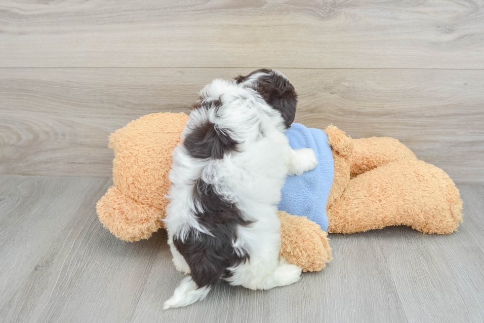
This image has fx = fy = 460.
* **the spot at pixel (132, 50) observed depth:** 69.7 centimetres
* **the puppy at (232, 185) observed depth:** 50.6 centimetres
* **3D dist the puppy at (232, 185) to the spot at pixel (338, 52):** 29.9 centimetres
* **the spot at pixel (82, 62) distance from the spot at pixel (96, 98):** 6.0 centimetres
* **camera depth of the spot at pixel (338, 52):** 67.9 centimetres
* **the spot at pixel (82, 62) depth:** 71.3 centimetres
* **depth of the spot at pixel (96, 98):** 73.5 centimetres
